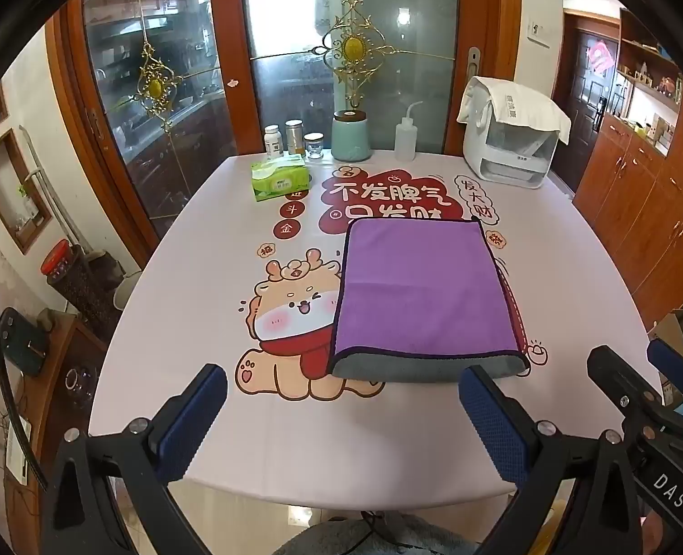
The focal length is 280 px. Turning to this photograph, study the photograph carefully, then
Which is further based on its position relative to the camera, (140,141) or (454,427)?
(140,141)

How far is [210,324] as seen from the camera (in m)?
0.41

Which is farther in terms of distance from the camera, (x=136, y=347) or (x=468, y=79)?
(x=468, y=79)

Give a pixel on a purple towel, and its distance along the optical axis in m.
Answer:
(421, 290), 0.442 m

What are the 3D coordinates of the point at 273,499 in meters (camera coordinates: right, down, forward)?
(-0.082, 0.265, 0.249)

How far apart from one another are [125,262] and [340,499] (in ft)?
5.24

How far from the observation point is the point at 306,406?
32.9 cm

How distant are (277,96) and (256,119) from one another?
0.320ft

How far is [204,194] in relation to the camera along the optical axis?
2.230 feet

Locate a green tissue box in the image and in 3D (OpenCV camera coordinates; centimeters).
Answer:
(279, 180), at (-14.2, -22.5, 60.7)

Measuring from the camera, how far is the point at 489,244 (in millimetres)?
521

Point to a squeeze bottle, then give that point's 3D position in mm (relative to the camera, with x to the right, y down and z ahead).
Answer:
(405, 134), at (180, -406, 700)

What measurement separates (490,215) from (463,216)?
0.08m

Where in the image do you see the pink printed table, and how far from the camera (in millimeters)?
[197, 299], 447 millimeters

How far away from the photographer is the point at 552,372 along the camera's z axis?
33.2cm

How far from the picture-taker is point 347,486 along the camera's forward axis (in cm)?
26.1

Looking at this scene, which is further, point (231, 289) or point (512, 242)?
point (512, 242)

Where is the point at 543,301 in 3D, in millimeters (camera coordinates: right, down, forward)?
(380, 40, 422)

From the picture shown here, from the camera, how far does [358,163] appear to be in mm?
748

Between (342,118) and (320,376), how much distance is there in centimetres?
64.7

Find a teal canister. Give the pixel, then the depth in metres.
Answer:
(351, 136), 0.688 metres

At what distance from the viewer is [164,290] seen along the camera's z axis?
46.1cm

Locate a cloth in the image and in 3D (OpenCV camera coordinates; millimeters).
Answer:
[528, 107], at (483, -445, 496)
